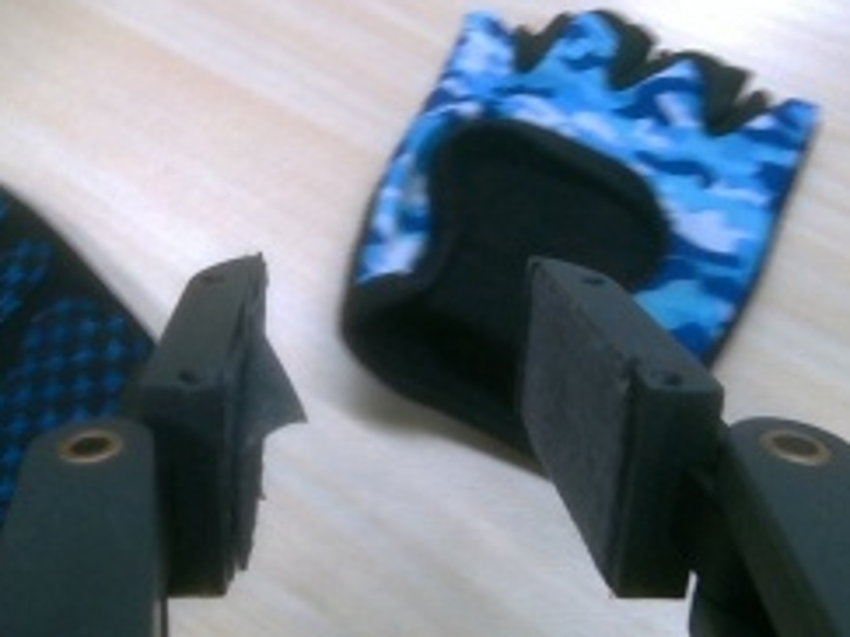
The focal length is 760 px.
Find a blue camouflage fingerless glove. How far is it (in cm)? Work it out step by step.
Pixel: (589, 152)
Edge pixels: (397, 153), (738, 306)
Size in pixels = sqrt((738 - 397)^2 + (306 - 153)^2) = 374 px
Actual size ≈ 7.7 cm
Depth = focal length * actual size / size in pixels = 760 * 7.7 / 374 = 15.6 cm
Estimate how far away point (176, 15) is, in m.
0.233
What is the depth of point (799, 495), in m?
0.060
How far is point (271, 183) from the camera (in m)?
0.196
